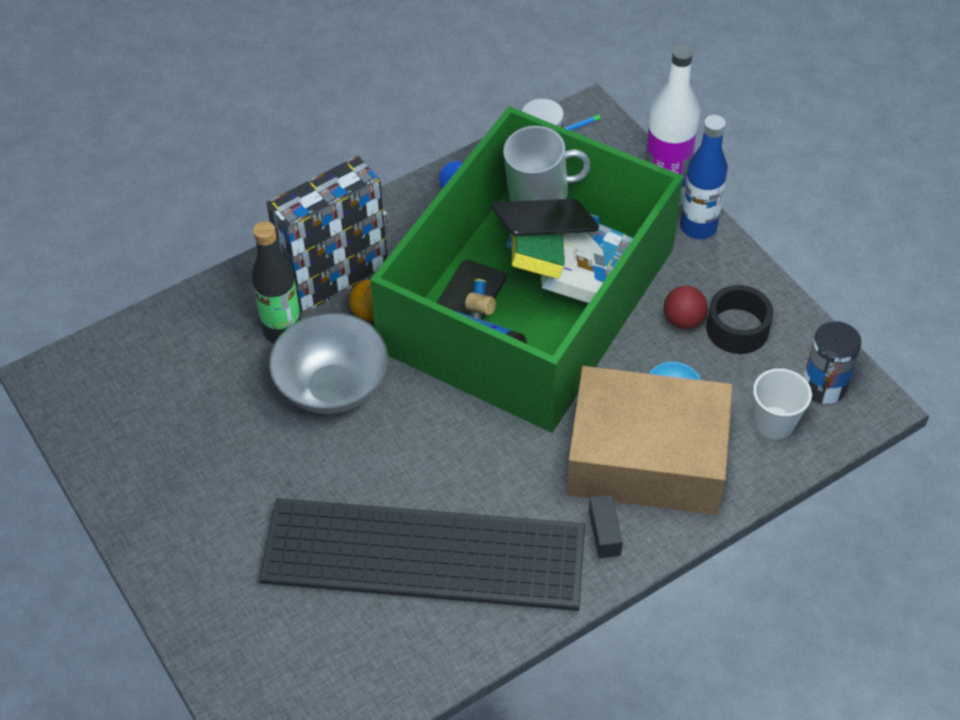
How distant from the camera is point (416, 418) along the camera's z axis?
2.25 metres

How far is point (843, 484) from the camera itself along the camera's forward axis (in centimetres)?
324.2

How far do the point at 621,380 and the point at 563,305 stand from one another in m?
0.24

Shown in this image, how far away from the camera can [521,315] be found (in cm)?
235.3

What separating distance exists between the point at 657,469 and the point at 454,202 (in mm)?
533

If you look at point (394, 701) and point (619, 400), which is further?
point (619, 400)

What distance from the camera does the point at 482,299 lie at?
2.29m

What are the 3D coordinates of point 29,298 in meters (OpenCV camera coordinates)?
(-1.043, -0.142, 3.560)

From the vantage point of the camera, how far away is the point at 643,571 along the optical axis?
82.47 inches

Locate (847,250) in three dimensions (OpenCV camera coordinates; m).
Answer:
(0.866, -0.258, 3.622)

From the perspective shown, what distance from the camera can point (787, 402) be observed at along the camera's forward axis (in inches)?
87.82

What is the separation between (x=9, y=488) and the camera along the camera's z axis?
3256mm

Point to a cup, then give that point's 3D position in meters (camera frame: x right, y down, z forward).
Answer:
(779, 402), at (0.436, 0.062, 2.238)

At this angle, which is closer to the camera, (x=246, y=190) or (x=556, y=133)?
(x=556, y=133)

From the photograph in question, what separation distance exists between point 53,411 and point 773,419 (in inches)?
41.13

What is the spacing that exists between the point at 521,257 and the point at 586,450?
0.978 ft

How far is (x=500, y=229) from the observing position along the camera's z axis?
2.46m

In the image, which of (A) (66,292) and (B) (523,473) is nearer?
(B) (523,473)

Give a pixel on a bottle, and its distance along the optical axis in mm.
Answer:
[674, 119], 2328 mm
